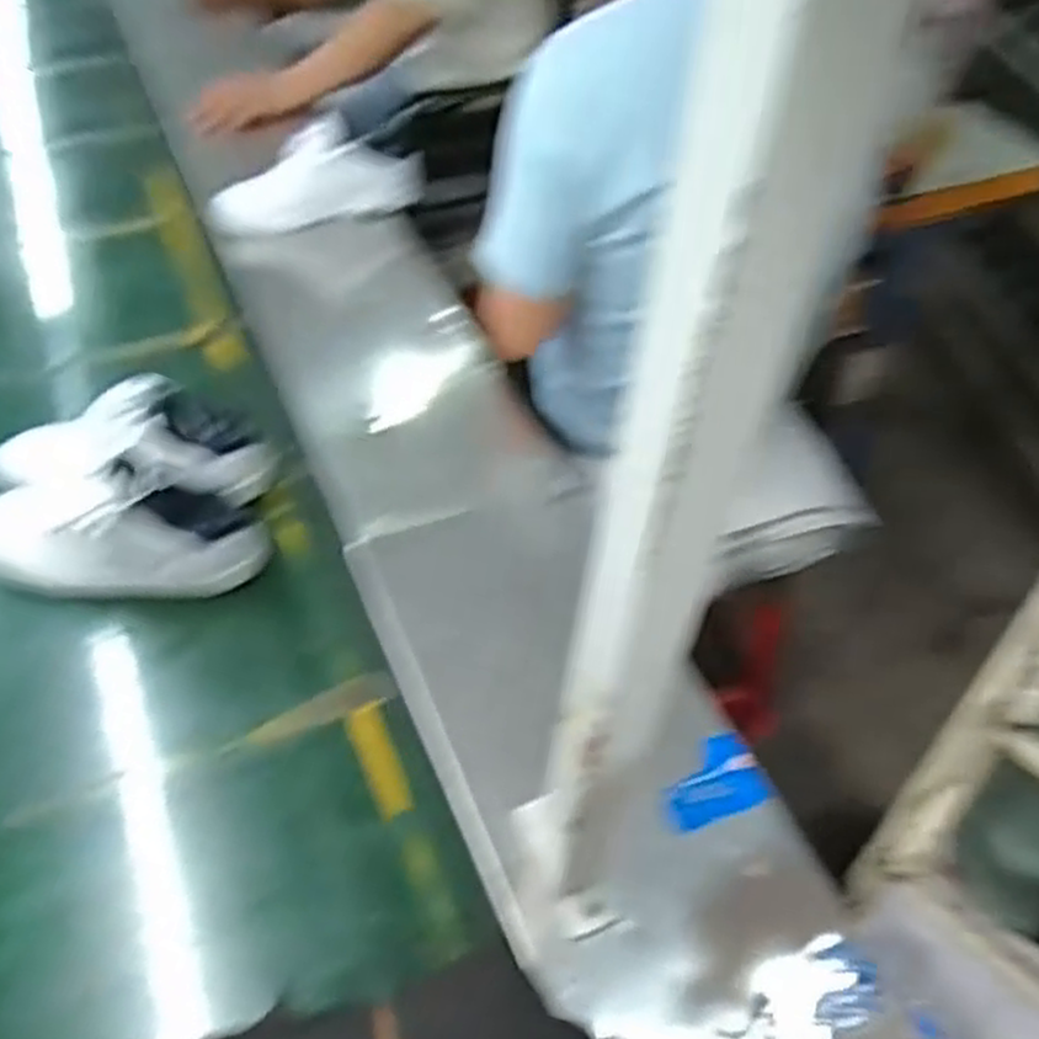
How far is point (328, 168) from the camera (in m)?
1.227
